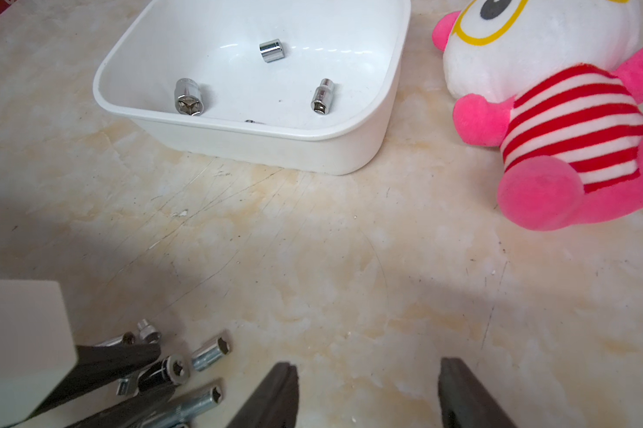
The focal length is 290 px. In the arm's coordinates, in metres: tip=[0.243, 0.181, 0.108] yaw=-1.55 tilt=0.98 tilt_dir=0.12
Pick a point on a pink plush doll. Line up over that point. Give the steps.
Pink plush doll: at (548, 85)
Where the gripper would land: (384, 387)
Error right in the picture ~ 0.106 m
Error up in the picture ~ 0.148 m
Picture right, in the arm's axes = (cos(yaw), sin(yaw)) = (cos(-1.55), sin(-1.55)) = (0.021, -1.000)
Picture up, in the arm's axes = (-sin(yaw), cos(yaw)) = (1.000, 0.021)
Move = error right * picture right + error up * picture up = 0.106 * (0.021, -1.000) + 0.148 * (1.000, 0.021) = (0.150, -0.103) m
Goal = tip + move = (0.243, 0.181) + (0.150, -0.103) = (0.393, 0.078) m
Distance to move = sqrt(0.150**2 + (-0.103)**2) = 0.182 m
Lined up before moving (within 0.02 m)? 0.182 >= 0.02, so no
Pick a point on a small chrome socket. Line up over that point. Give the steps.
Small chrome socket: at (322, 99)
Where the gripper would land: (384, 387)
Error right in the picture ~ -0.050 m
Error up in the picture ~ 0.214 m
Picture right, in the arm's axes = (cos(yaw), sin(yaw)) = (cos(-1.55), sin(-1.55)) = (0.021, -1.000)
Picture up, in the arm's axes = (-sin(yaw), cos(yaw)) = (1.000, 0.021)
Move = error right * picture right + error up * picture up = -0.050 * (0.021, -1.000) + 0.214 * (1.000, 0.021) = (0.213, 0.054) m
Goal = tip + move = (0.243, 0.181) + (0.213, 0.054) = (0.456, 0.235) m
Distance to move = sqrt(0.213**2 + 0.054**2) = 0.220 m
Lined up before moving (within 0.02 m)? 0.220 >= 0.02, so no
